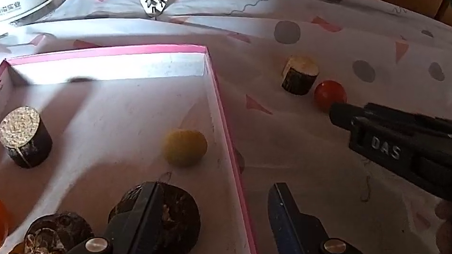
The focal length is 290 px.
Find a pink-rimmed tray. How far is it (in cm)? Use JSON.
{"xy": [220, 123], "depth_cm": 19.2}
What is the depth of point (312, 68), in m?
0.257
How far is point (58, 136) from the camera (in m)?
0.196
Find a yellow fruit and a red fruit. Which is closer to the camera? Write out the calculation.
Yellow fruit: at (186, 147), depth ≈ 18.0 cm
Red fruit: at (331, 93), depth ≈ 24.4 cm
Compare the depths: 18.0 < 24.4
Closer: yellow fruit
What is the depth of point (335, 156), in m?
0.216
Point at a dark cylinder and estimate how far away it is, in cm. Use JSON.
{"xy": [25, 135], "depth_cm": 16.2}
